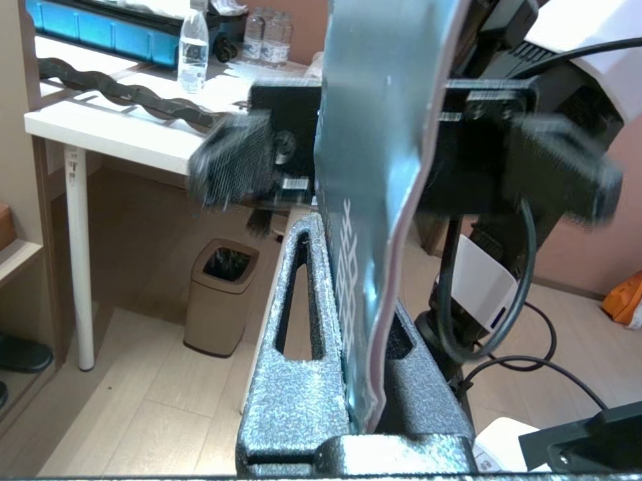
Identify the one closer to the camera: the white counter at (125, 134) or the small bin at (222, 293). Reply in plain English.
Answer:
The closer one is the white counter.
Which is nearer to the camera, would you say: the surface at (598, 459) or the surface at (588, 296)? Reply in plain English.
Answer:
The surface at (598, 459).
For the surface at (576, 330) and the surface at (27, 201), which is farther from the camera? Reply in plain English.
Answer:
The surface at (576, 330) sits farther back.
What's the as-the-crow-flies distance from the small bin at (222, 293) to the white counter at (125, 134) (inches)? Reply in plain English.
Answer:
Around 21.1 inches, point to point.
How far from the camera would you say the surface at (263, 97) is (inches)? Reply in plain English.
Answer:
The surface at (263, 97) sits about 6.7 inches away.
